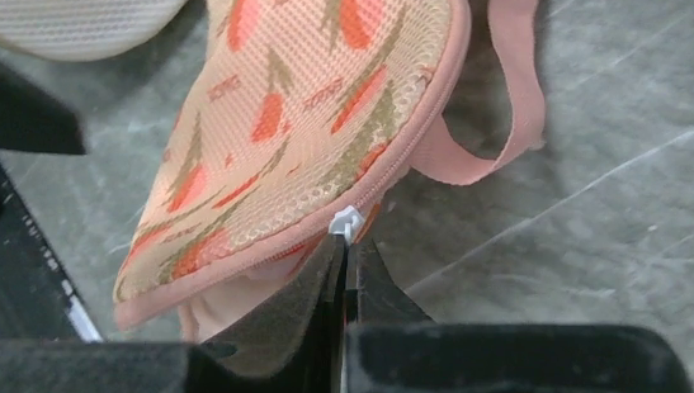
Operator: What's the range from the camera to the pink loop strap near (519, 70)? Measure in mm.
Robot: 225 mm, roughly.
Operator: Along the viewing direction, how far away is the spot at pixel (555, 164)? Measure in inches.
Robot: Approximately 8.6 in.
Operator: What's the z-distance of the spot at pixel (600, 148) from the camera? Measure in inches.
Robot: It's about 8.3 in away.
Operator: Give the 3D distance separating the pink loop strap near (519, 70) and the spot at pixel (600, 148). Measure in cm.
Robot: Best guess: 4.6 cm.
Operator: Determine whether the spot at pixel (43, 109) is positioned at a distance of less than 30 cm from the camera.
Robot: yes
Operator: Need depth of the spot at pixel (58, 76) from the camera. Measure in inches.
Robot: It's about 15.2 in away.
